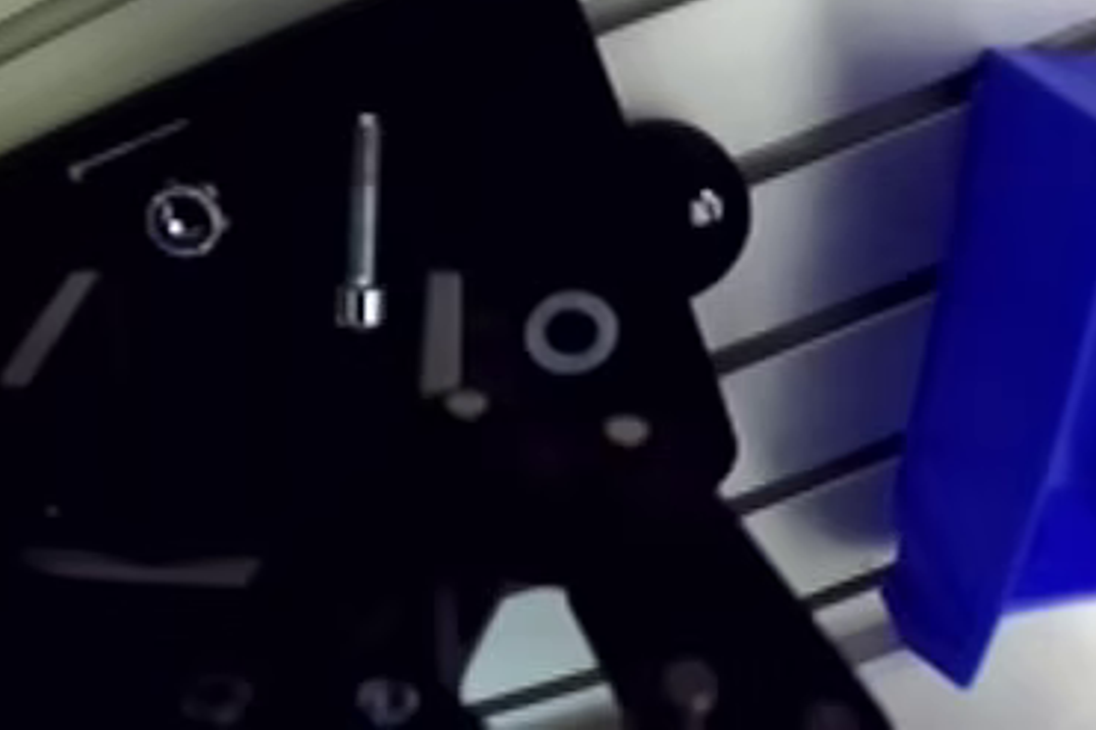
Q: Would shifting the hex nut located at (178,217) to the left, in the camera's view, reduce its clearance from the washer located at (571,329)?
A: no
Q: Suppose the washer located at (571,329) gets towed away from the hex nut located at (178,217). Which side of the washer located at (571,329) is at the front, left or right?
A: right
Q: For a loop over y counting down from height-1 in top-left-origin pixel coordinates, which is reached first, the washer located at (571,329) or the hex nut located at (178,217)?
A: the washer
